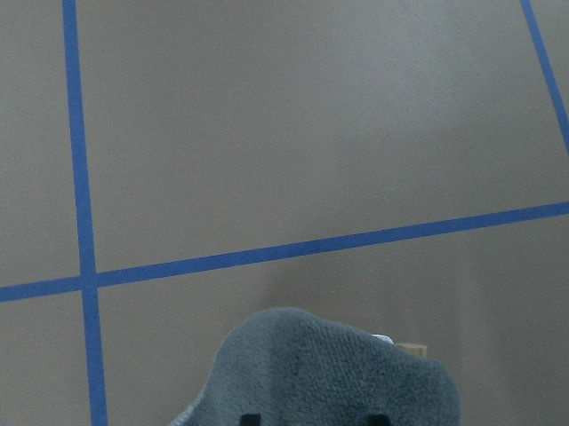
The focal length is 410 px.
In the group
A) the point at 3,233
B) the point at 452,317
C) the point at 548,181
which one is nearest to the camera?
the point at 3,233

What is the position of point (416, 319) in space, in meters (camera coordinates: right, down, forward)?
(0.098, 0.078, 0.309)

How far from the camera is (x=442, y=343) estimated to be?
0.308m

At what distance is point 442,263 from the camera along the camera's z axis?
321mm

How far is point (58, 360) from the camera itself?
27.3cm

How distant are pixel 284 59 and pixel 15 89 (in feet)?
0.675

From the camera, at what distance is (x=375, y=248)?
31.6cm

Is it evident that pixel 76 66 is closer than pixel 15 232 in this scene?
No

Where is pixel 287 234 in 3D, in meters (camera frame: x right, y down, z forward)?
(0.002, 0.015, 0.310)

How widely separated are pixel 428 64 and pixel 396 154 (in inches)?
3.58

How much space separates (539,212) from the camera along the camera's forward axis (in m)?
0.341

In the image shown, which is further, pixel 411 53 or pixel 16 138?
pixel 411 53

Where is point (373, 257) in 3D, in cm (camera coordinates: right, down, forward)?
(6.8, 3.2, 31.5)

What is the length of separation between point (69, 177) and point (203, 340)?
0.151 m

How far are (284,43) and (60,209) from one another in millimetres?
218

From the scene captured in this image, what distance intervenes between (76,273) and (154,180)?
8.4 centimetres

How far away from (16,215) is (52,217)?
0.080ft

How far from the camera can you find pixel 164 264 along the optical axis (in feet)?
0.965

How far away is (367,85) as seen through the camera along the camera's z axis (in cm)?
34.5

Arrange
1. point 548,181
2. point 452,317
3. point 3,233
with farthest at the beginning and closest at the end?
point 548,181
point 452,317
point 3,233

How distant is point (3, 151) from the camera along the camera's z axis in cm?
29.6

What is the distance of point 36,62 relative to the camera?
12.33 inches

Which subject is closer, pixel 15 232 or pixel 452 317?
pixel 15 232
